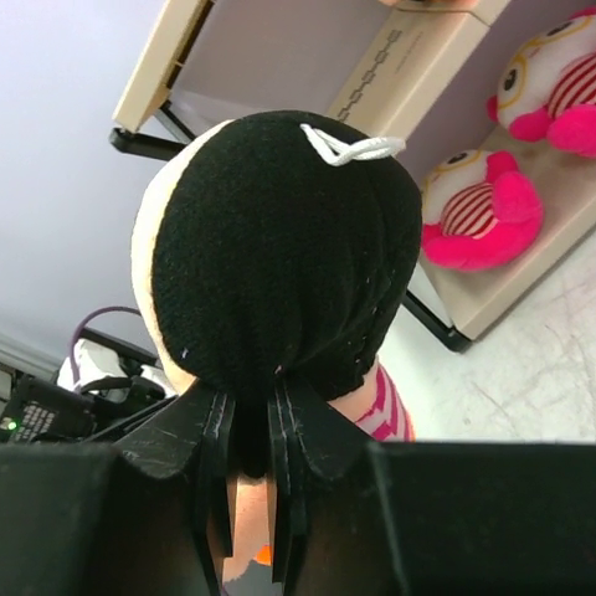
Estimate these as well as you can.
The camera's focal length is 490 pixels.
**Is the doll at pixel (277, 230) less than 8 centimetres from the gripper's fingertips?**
Yep

